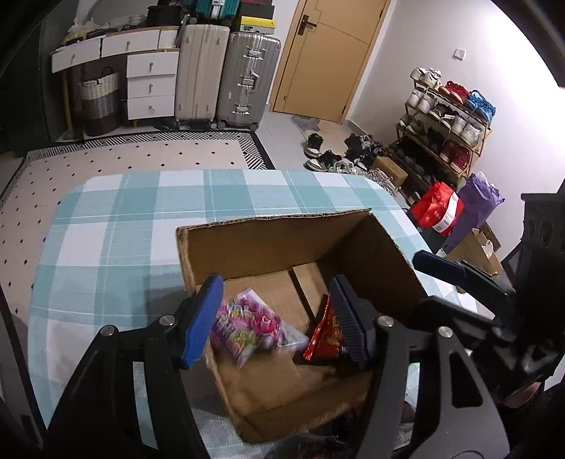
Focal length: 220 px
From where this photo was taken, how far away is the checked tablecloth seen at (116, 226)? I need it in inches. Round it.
From the lens, the checked tablecloth seen at (116, 226) is about 11 inches away.
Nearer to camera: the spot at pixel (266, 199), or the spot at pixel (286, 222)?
Of the spot at pixel (286, 222) and the spot at pixel (266, 199), the one nearer the lens is the spot at pixel (286, 222).
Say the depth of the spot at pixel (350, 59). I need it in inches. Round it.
The spot at pixel (350, 59) lies at roughly 79 inches from the camera.
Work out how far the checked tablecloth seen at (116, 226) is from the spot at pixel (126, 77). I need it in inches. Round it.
The direct distance between the checked tablecloth seen at (116, 226) and the spot at pixel (126, 77) works out to 60 inches.
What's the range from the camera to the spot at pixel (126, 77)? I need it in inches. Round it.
The depth at the spot at pixel (126, 77) is 39 inches.
